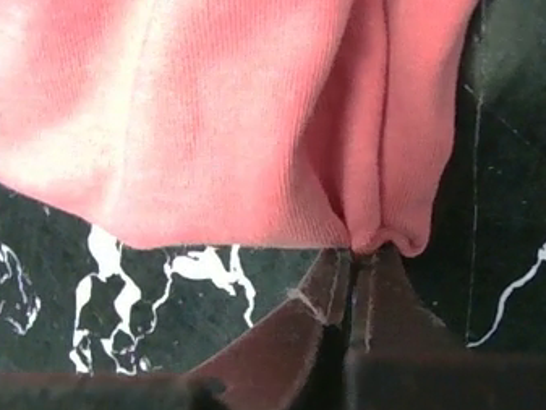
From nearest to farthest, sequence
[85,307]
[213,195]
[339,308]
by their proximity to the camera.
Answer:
[339,308] < [213,195] < [85,307]

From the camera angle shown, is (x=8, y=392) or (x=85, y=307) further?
(x=85, y=307)

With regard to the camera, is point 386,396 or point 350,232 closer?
point 386,396

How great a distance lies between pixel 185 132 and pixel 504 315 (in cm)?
7.4

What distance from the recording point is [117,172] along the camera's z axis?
0.438 ft

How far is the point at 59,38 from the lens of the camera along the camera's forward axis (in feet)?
0.417

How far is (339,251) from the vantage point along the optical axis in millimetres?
133

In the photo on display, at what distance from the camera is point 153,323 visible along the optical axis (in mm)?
202

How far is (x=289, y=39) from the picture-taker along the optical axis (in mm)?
109

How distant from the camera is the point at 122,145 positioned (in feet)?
0.428

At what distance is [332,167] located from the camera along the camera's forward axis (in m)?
0.127

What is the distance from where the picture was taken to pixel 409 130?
127 mm

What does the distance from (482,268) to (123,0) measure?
8.4 cm

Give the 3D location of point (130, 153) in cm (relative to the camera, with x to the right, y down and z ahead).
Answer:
(-2.4, -0.9, 12.7)

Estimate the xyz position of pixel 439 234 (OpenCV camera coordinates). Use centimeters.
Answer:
(3.4, 0.6, 14.1)

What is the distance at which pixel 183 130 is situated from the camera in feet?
0.395

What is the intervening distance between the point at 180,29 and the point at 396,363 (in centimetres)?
8.7

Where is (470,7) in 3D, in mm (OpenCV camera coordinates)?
(34, -34, 117)

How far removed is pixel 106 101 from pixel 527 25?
2.98 inches

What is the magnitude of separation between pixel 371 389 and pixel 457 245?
11.2cm

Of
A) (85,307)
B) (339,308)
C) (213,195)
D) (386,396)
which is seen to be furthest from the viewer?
(85,307)

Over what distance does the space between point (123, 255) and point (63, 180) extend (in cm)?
5.8

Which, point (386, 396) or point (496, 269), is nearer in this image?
point (386, 396)
